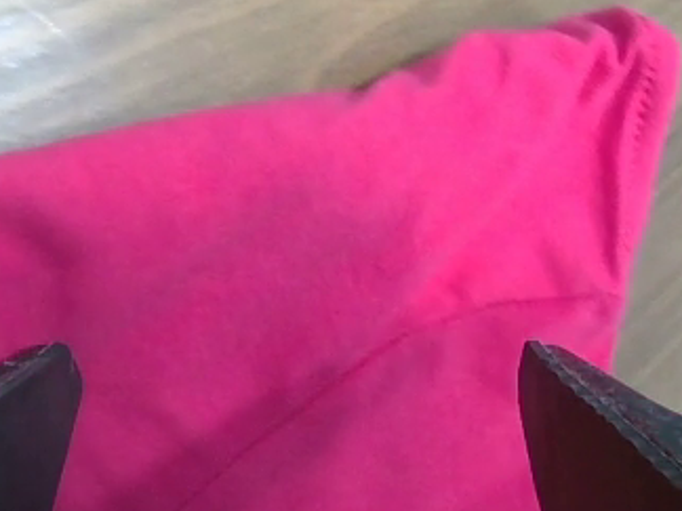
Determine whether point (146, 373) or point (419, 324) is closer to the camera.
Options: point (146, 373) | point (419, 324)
point (146, 373)
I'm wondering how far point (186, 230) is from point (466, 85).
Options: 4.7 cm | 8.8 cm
8.8 cm
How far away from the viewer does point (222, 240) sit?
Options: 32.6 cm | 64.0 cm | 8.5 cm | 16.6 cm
16.6 cm
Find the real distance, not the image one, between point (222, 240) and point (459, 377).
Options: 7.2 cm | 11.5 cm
7.2 cm
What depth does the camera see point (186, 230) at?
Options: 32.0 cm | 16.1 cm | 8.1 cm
16.1 cm
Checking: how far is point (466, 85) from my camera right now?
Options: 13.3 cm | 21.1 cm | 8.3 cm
21.1 cm
